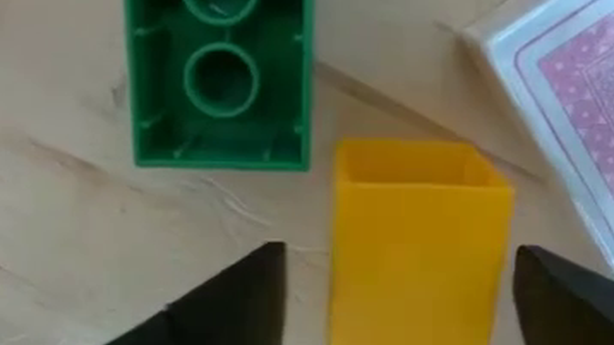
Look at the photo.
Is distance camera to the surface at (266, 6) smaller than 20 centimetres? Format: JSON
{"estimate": true}
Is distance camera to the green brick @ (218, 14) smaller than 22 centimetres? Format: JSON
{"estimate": true}
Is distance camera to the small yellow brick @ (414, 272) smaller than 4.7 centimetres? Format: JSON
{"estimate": false}
